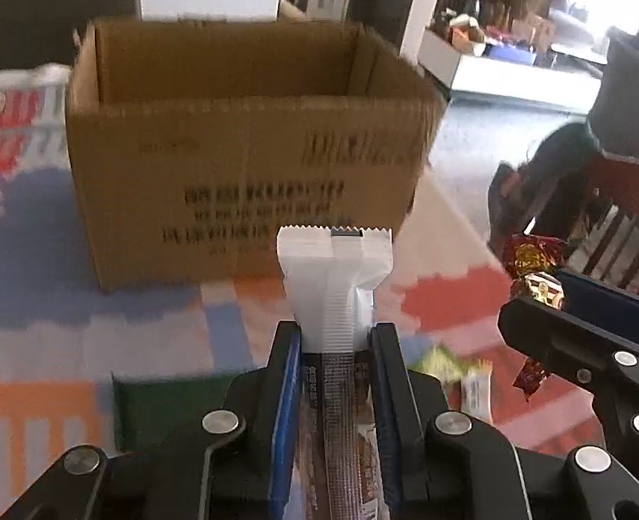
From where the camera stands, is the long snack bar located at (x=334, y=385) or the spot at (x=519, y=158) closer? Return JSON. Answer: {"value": "long snack bar located at (x=334, y=385)"}
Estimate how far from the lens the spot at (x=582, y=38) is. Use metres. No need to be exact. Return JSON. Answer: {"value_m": 2.5}
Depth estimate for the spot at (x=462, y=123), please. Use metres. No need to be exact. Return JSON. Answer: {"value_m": 2.3}
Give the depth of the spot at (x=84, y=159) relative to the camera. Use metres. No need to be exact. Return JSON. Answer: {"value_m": 0.2}
